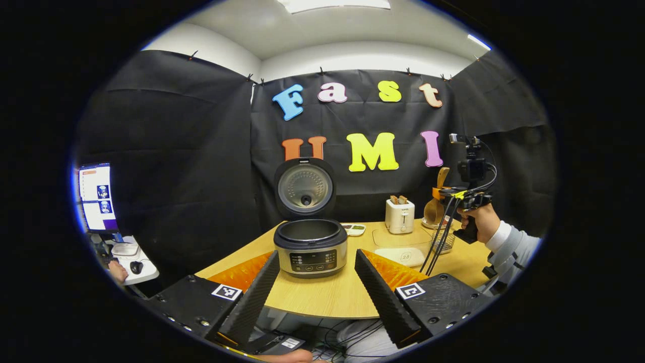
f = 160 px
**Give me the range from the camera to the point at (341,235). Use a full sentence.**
The camera's distance to the point at (341,235) comes out to 429 mm.

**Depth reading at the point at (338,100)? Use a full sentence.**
The range from the camera to the point at (338,100) is 1033 mm.

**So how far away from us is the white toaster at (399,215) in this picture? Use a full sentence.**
The z-distance from the camera to the white toaster at (399,215) is 656 mm.

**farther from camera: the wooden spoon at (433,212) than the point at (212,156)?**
no

